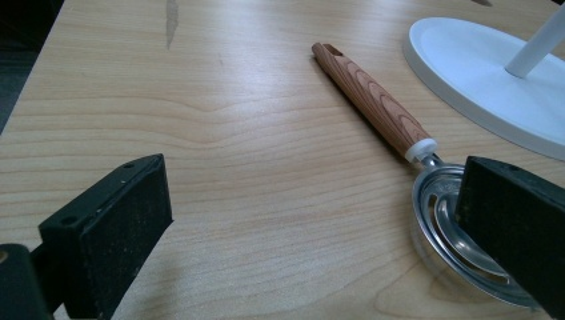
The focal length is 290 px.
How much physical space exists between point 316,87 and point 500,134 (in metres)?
0.139

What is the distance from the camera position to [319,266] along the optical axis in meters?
0.119

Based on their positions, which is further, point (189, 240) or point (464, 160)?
point (464, 160)

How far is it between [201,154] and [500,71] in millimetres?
282

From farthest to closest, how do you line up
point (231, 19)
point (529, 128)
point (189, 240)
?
point (231, 19)
point (529, 128)
point (189, 240)

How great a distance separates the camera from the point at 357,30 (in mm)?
283

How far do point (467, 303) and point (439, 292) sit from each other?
0.012 meters

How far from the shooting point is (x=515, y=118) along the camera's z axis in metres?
0.213

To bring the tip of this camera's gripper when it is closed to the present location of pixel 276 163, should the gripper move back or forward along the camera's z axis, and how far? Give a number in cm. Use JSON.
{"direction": "forward", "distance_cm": 3.9}

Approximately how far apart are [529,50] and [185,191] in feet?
1.001

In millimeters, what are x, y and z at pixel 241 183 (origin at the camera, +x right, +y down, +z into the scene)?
(-19, 11, 138)

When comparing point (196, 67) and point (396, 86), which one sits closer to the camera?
point (196, 67)

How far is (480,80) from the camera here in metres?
0.244

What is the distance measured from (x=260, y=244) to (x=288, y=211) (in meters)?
0.021

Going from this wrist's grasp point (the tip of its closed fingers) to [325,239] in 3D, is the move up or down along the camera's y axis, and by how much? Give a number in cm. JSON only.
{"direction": "down", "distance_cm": 3.3}

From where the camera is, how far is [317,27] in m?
0.268

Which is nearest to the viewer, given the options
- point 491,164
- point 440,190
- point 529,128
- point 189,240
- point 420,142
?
point 491,164

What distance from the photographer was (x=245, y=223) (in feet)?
0.410

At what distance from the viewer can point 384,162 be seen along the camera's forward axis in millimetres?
168

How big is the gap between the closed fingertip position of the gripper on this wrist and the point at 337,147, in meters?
0.061

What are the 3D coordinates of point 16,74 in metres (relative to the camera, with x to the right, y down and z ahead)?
(-0.922, -0.299, 0.996)

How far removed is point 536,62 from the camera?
25.3 cm

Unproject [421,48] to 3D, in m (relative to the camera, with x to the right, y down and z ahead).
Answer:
(0.125, -0.100, 0.258)

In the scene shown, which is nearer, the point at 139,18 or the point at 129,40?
the point at 129,40

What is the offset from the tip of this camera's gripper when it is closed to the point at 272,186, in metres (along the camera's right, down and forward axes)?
(-0.015, 0.011, 0.029)

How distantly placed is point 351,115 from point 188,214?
12.1cm

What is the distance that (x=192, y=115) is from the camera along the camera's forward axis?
16.1cm
